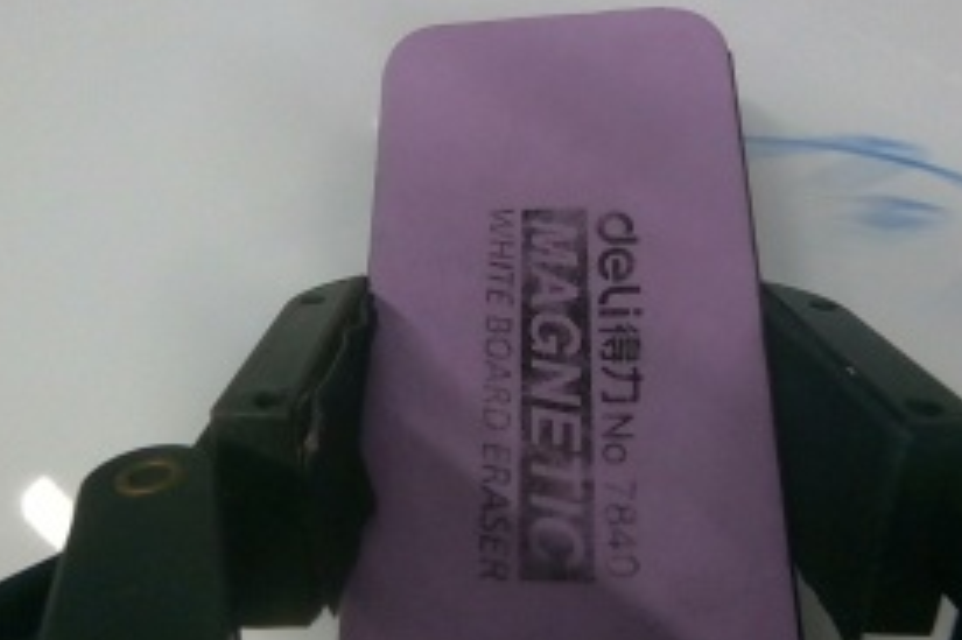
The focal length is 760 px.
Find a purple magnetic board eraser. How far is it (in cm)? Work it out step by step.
Position in the image: (568, 592)
Opposite edges: (372, 365), (764, 365)
Span in the image = 764 - 372 = 392 px
Physical span ≈ 4.3 cm
Distance = focal length · physical span / span in the image = 760 · 4.3 / 392 = 8.3 cm
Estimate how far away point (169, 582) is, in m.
0.054
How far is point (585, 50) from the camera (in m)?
0.094
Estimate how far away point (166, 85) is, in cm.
15.2
